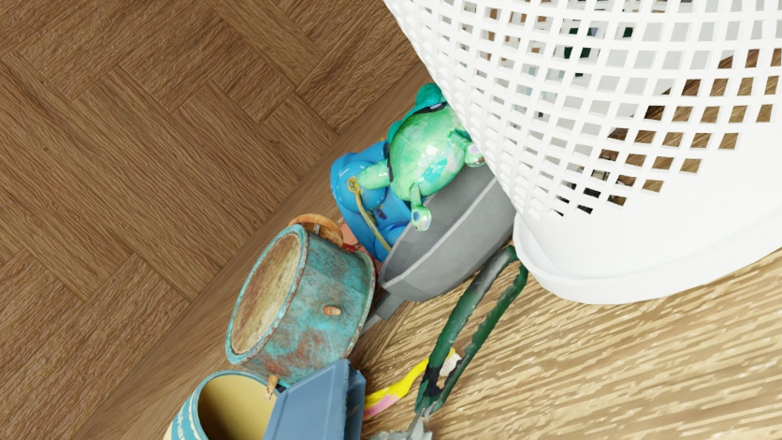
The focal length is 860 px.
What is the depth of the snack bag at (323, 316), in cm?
78.9
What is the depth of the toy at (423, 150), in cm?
69.5
